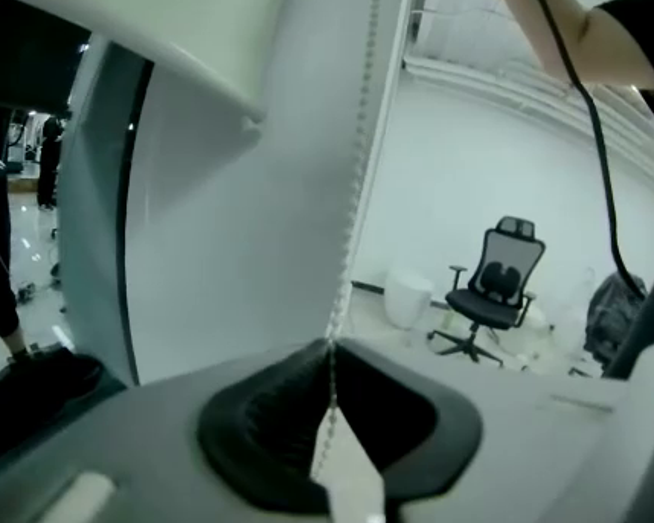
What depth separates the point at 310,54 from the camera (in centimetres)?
18.2

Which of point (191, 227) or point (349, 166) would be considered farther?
point (191, 227)

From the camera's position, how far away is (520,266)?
1.582 m

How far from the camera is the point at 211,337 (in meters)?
0.284

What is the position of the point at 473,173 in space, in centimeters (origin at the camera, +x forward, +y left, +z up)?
(214.3, -160.5, 92.0)

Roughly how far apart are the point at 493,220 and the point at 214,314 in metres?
2.862

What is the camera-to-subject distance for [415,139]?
213.4 centimetres

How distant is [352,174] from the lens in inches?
8.18

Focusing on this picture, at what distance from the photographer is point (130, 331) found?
33.0cm

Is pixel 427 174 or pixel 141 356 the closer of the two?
pixel 141 356

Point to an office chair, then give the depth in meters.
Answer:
(490, 290), 1.733 meters

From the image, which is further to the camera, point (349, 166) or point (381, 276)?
point (381, 276)

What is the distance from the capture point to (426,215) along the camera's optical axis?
92.20 inches

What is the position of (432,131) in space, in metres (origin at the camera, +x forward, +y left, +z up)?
(2.087, -1.139, 1.352)

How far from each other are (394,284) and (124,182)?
2.208 m

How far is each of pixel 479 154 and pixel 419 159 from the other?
0.696 meters

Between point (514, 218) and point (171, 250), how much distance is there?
2.270 meters

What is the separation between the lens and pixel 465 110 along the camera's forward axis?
6.437 ft
